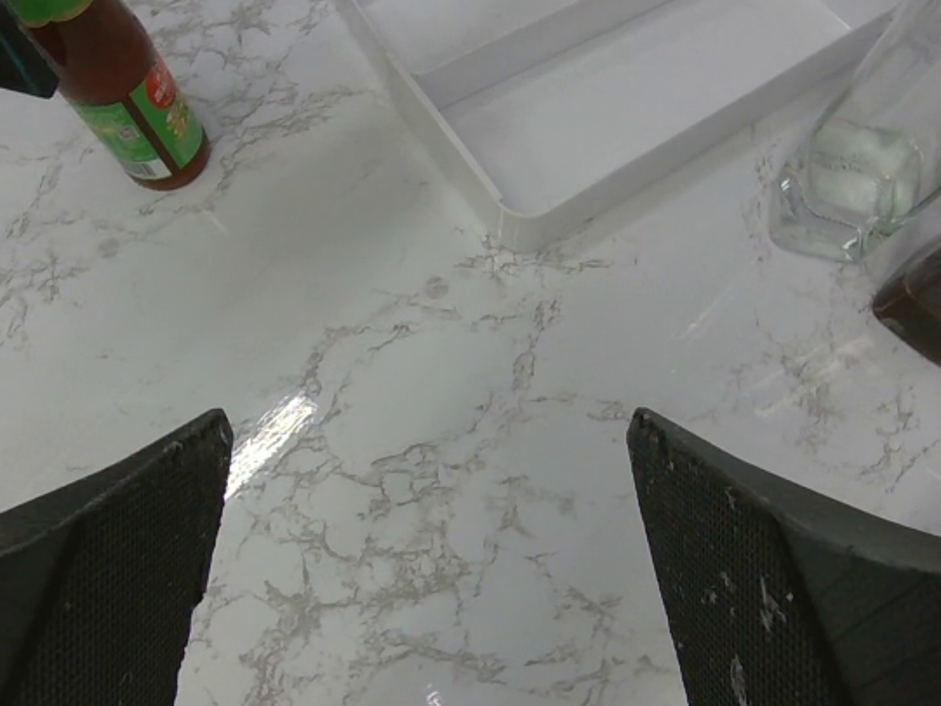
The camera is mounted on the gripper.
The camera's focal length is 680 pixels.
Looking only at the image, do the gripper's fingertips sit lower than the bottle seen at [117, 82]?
Yes.

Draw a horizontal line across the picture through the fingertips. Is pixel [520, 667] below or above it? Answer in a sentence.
Pixel [520, 667] appears below the fingertips in the picture.

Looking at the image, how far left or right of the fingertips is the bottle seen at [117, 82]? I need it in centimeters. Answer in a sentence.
It comes to 15.0 centimetres left.

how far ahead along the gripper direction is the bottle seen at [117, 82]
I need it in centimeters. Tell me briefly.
22.4 centimetres or so.

